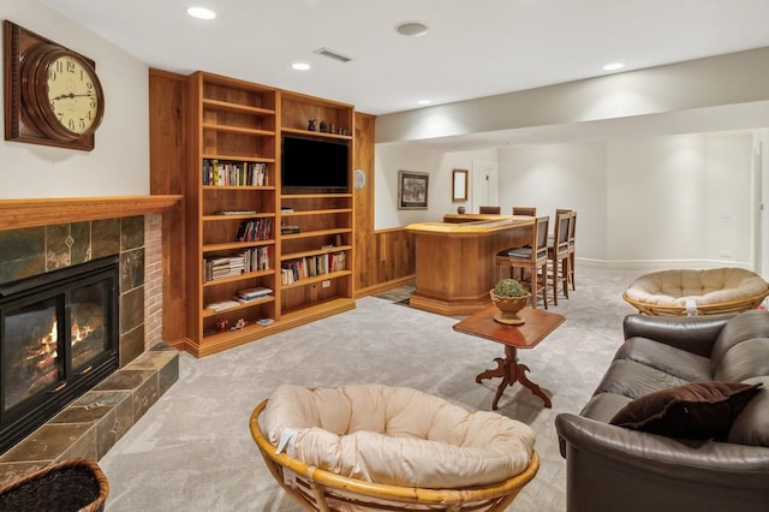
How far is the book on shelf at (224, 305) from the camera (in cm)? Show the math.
Edge pixels: (205, 309), (240, 302)
True span ≈ 32.9 cm
Span in pixels = √((240 - 205)² + (309 - 302)²) = 36 px
Focal length ≈ 430 px
Distance = focal length × true span / span in pixels = 430 × 32.9 / 36 = 393.0 cm
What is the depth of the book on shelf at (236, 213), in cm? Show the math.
Edge pixels: (216, 212), (256, 212)
True span ≈ 38.1 cm
Span in pixels = 256 - 216 = 40 px
Distance = focal length × true span / span in pixels = 430 × 38.1 / 40 = 409.6 cm
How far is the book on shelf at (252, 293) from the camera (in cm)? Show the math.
Edge pixels: (236, 297), (272, 289)
True span ≈ 35.9 cm
Span in pixels = √((272 - 236)² + (297 - 289)²) = 37 px
Distance = focal length × true span / span in pixels = 430 × 35.9 / 37 = 417.2 cm
